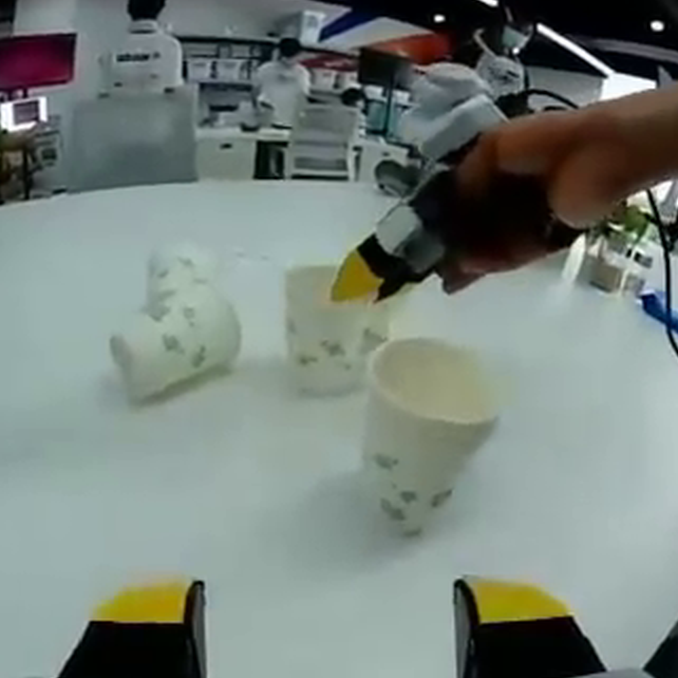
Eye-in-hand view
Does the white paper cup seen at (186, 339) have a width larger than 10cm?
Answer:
nope
